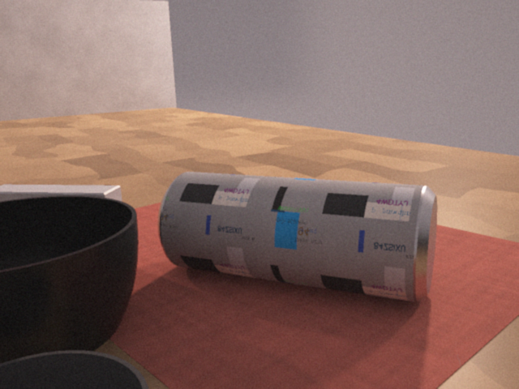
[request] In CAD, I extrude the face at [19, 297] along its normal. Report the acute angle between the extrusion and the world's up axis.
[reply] Around 86 deg.
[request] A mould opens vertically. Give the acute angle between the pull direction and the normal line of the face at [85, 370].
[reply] Around 88 deg.
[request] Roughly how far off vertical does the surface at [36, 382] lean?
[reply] Around 3 deg.
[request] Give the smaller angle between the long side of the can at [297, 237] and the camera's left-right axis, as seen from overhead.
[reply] Around 24 deg.
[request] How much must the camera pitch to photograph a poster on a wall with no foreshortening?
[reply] Around 15 deg.
